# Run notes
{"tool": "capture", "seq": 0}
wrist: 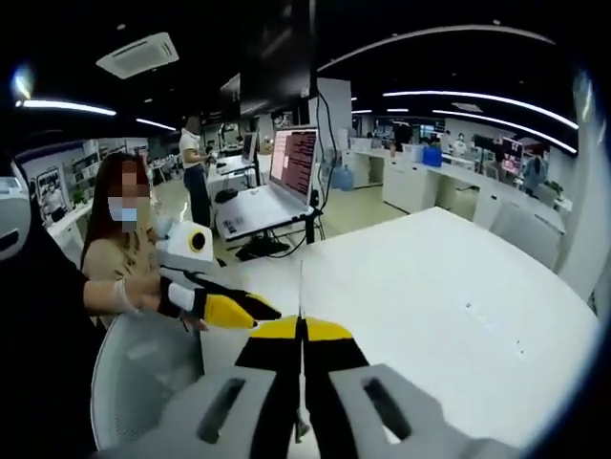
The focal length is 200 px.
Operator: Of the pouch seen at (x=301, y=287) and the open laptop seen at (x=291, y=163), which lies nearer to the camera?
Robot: The pouch.
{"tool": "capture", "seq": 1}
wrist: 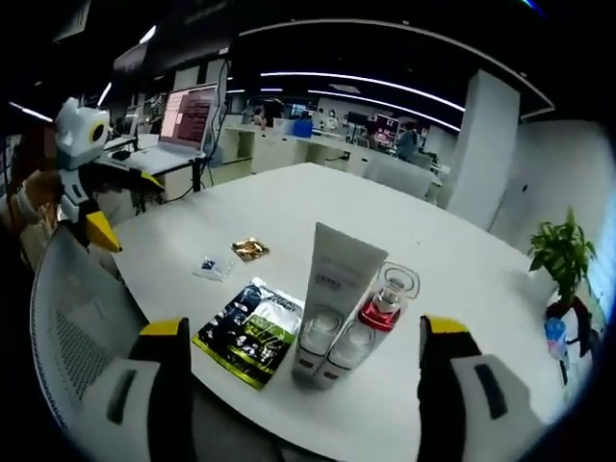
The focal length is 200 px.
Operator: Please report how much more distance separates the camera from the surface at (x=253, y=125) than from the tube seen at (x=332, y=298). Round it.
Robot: 3.06 meters.
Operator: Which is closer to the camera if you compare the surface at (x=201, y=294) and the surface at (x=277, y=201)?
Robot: The surface at (x=201, y=294).
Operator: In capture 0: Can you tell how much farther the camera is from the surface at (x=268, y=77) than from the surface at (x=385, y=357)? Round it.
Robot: 0.14 meters.
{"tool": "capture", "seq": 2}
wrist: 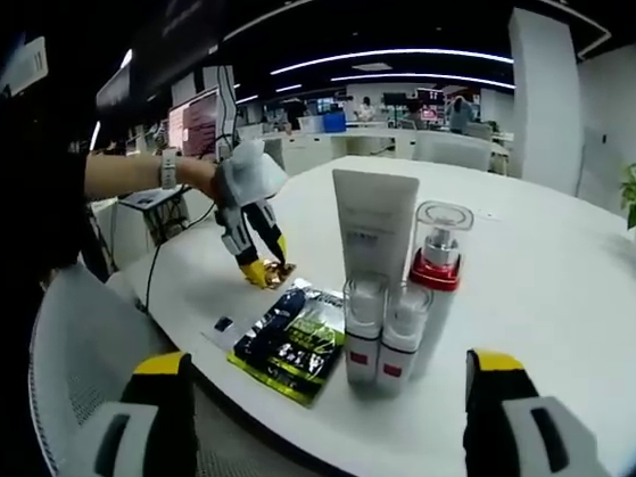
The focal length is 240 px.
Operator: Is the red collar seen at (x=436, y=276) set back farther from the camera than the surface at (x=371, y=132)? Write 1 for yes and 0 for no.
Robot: 0
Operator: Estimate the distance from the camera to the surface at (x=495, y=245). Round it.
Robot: 0.37 meters.
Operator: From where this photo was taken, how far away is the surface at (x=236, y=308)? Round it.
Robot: 0.32 meters.
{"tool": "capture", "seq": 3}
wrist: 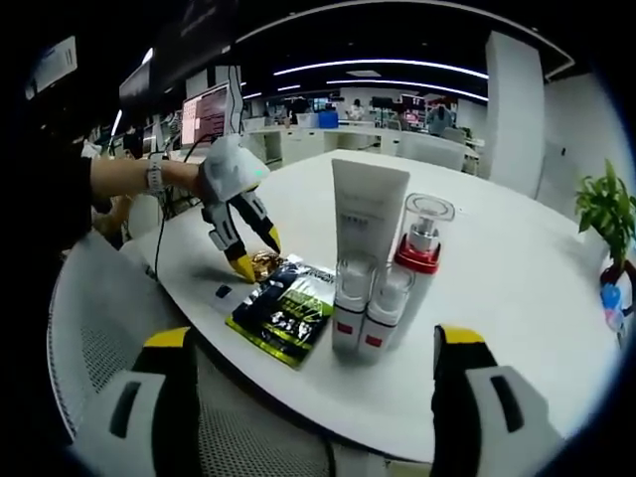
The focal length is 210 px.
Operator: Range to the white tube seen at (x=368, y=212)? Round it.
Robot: 0.15 meters.
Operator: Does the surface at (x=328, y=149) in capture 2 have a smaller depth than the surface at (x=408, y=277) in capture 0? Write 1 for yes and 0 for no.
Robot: 0
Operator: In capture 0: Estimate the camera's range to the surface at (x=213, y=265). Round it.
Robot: 0.25 meters.
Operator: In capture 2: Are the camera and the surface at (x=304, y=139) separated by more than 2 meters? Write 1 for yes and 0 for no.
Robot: 1
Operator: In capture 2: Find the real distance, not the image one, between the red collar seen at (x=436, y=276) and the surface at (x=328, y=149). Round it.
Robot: 2.79 meters.
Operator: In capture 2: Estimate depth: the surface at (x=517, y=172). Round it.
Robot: 1.89 meters.
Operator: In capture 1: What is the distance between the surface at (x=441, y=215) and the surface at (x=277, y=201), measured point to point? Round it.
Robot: 0.80 meters.
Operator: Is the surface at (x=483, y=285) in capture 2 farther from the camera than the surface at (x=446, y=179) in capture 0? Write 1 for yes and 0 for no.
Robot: 0
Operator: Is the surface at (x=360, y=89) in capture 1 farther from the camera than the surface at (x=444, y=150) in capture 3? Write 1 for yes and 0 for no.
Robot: 1
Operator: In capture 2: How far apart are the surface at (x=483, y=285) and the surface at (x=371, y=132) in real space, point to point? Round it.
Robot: 2.60 meters.
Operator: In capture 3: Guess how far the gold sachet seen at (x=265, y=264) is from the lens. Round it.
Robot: 0.33 meters.
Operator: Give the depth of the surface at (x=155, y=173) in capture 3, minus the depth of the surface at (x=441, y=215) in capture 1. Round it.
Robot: -0.64 meters.
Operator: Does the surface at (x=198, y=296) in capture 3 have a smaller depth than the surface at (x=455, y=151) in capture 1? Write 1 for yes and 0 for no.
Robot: 1
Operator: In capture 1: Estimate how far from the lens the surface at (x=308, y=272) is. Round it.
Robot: 0.38 meters.
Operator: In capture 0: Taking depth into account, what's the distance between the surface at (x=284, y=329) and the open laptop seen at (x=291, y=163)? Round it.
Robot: 0.61 meters.
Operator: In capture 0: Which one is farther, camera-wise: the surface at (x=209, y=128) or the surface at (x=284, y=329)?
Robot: The surface at (x=209, y=128).
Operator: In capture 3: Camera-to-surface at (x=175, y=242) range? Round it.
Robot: 0.40 meters.
